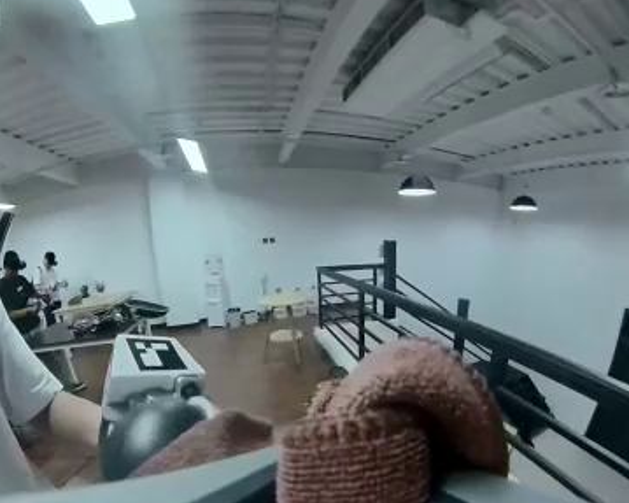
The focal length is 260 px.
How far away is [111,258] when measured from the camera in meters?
3.921

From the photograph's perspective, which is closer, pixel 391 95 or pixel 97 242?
pixel 391 95

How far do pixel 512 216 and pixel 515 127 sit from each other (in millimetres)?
2833

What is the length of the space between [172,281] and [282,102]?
3094mm

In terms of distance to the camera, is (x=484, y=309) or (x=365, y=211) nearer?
(x=365, y=211)

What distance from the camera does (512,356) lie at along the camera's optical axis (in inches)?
30.15

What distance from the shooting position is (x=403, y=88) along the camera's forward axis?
7.019 ft

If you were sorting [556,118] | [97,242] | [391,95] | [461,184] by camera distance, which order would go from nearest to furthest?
1. [391,95]
2. [556,118]
3. [97,242]
4. [461,184]

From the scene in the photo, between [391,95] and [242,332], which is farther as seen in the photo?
[242,332]

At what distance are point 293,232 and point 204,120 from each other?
2.227 metres

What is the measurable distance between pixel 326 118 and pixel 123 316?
11.017 ft

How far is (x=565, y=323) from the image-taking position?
3.828m

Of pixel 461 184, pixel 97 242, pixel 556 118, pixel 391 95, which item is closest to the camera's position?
pixel 391 95

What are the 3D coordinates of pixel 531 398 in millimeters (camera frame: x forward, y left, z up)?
(3826, -4476, -2811)

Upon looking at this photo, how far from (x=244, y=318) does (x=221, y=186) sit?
2.214m

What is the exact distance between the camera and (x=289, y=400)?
2211mm

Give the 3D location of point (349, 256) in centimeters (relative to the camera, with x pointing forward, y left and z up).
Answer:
(493.5, -64.8, -8.9)

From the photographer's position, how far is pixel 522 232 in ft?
16.262

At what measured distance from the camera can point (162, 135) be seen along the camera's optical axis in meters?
3.526

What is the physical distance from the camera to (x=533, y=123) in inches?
114.49

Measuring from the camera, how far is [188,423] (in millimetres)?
172

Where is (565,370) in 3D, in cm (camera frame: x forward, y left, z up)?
(55.6, -77.5, -32.7)

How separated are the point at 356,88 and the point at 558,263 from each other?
5.086m
